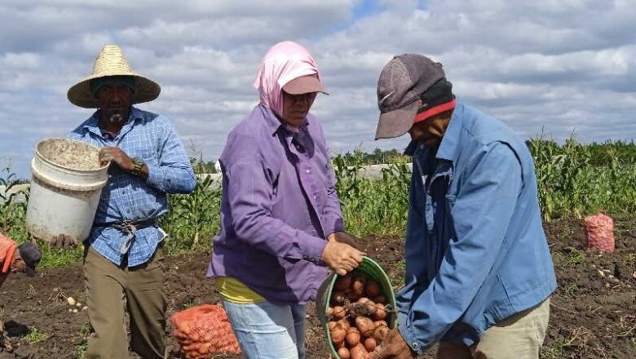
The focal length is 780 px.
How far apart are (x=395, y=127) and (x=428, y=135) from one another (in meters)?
0.20

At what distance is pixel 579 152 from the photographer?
12148 mm

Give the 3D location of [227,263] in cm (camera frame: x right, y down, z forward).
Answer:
(-36, 34, 315)

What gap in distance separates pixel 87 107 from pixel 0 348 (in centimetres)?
232

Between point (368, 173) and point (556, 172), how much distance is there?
301 centimetres

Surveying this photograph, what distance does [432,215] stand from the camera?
279 centimetres

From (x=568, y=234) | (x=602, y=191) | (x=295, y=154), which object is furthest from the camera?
(x=602, y=191)

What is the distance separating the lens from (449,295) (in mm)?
2508

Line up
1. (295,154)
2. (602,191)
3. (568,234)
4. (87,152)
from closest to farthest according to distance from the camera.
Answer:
(295,154) < (87,152) < (568,234) < (602,191)

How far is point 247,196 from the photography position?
9.49ft

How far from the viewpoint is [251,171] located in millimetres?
2930

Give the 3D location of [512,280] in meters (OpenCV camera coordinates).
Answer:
(0.67, 0.34, 2.66)

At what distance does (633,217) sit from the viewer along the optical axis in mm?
11875

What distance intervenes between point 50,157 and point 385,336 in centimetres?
246

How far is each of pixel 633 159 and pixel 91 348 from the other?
1551cm

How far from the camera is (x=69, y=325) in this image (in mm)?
6738

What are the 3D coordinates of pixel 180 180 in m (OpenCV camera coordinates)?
(-0.80, 0.01, 4.51)

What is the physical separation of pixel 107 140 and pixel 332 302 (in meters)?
2.06

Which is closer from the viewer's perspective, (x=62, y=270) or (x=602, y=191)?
(x=62, y=270)

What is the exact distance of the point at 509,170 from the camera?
249cm

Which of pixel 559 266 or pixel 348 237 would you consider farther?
pixel 559 266

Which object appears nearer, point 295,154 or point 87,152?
point 295,154

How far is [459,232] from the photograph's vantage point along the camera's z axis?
8.28 feet
